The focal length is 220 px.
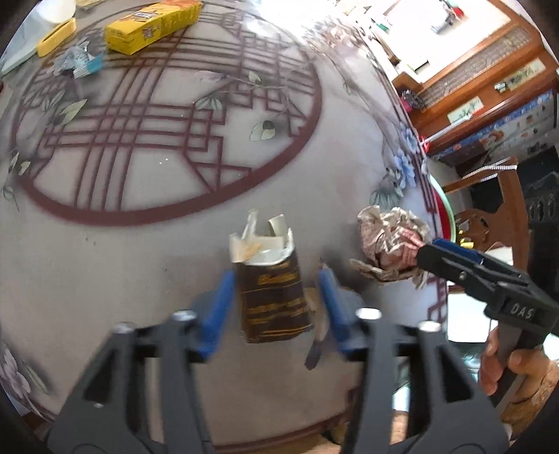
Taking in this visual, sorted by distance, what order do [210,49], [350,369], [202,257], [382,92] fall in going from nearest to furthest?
[202,257] → [350,369] → [210,49] → [382,92]

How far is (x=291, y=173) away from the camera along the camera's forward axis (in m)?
0.192

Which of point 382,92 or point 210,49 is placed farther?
point 382,92

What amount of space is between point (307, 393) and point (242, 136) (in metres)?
0.241

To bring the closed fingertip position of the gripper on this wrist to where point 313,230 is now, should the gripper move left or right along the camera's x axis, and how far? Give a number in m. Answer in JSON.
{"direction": "right", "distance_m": 0.032}

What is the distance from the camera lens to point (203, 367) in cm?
12.2

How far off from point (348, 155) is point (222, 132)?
14.1cm

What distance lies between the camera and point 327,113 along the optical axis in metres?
0.237

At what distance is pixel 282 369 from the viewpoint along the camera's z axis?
14.4 centimetres

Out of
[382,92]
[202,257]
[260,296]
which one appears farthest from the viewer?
[382,92]

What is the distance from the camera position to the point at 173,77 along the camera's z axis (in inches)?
6.63

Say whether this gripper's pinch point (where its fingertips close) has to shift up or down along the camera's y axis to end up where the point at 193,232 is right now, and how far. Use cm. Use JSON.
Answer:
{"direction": "up", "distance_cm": 2.6}

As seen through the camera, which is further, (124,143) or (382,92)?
(382,92)

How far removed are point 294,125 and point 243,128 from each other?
0.057 m

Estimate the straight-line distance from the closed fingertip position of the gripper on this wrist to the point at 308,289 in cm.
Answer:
5.3

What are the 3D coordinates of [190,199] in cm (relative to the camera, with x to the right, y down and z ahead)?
(-6.5, -1.4, 15.1)

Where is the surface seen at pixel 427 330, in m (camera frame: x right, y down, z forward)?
(0.060, 0.045, 0.063)

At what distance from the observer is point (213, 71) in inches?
7.43

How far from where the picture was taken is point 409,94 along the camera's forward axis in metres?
1.756

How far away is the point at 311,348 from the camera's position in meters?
0.158

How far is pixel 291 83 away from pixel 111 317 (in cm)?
30.0

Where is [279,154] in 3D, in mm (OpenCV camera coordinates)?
(2, -60, 192)

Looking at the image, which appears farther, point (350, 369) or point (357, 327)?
point (350, 369)

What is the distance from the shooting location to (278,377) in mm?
140

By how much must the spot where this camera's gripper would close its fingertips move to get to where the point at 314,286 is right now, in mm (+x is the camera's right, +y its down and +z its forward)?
(31, 22, 43)

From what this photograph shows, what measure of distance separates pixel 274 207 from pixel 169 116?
0.414ft

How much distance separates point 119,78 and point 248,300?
0.249 meters
